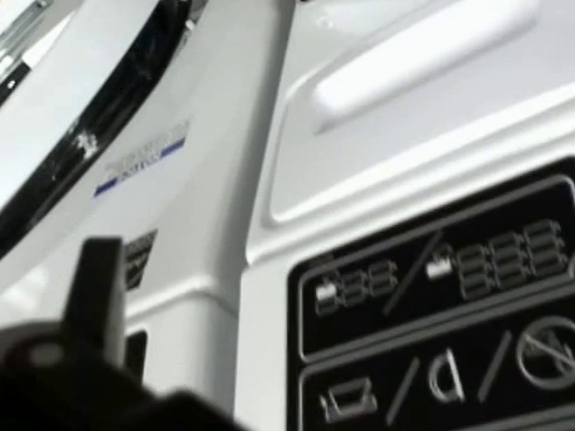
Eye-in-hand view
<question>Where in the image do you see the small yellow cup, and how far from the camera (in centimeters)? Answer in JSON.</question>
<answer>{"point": null, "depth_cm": null}</answer>
<question>What's the distance from my viewpoint to the white plastic rectangular detergent dispenser at [442, 79]? Measure in centimeters. Round it. Answer in JSON.</question>
<answer>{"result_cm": 34}</answer>
<question>How far back from the lens is the black control panel at [449, 322]? Measure in centimeters. Round it. Answer in JSON.</question>
<answer>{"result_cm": 27}</answer>
